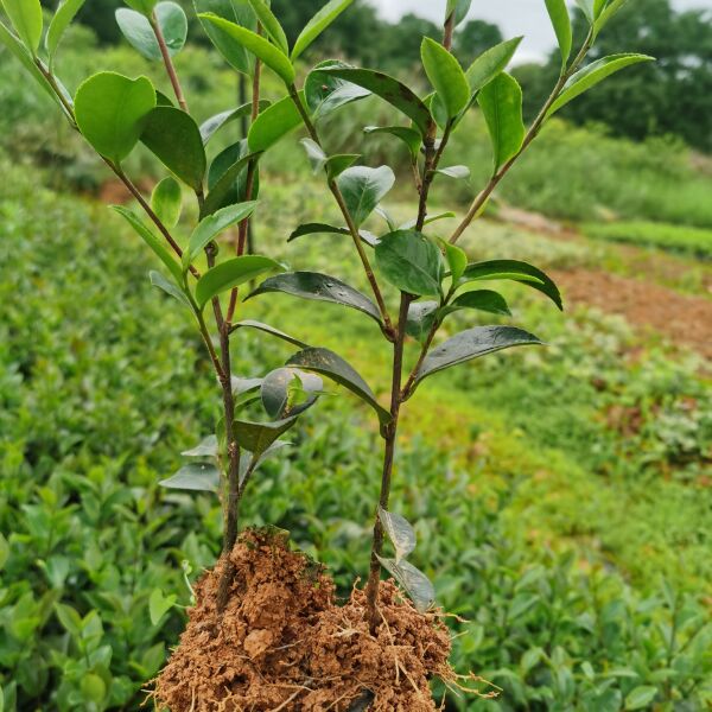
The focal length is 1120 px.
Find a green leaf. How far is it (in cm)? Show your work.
Position in the image: (318, 291)
Endpoints: (265, 280), (377, 307)
Span in the image = sqrt((377 - 265)^2 + (307 - 280)^2) = 115 px
Real span: about 4.9 cm
Depth = focal length * real span / span in the image = 1120 * 4.9 / 115 = 47.7 cm
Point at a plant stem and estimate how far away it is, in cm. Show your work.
Position in the image: (349, 220)
Endpoints: (292, 84), (394, 338)
Span in the image = sqrt((394 - 292)^2 + (338 - 84)^2) = 274 px
Real span: about 11.8 cm
Depth = focal length * real span / span in the image = 1120 * 11.8 / 274 = 48.2 cm
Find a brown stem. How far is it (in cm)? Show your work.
Position in the image: (387, 466)
Endpoints: (370, 628), (404, 293)
Span in the image = sqrt((404 - 370)^2 + (628 - 293)^2) = 337 px
Real span: about 14.7 cm
Depth = focal length * real span / span in the image = 1120 * 14.7 / 337 = 48.9 cm
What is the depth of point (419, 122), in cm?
44.7
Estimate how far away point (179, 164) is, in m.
0.467
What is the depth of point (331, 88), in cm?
46.1
